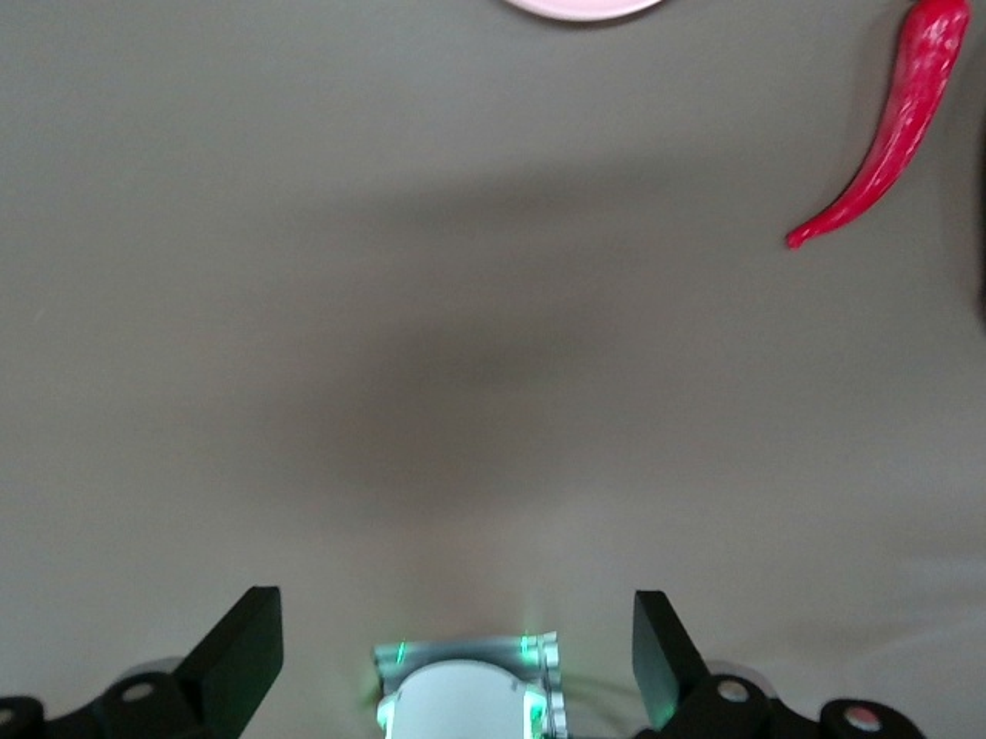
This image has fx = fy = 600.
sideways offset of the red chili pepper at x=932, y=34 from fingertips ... right by 25.8 centimeters
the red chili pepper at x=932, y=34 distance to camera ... 33.9 centimeters
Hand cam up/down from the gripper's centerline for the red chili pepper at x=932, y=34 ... up
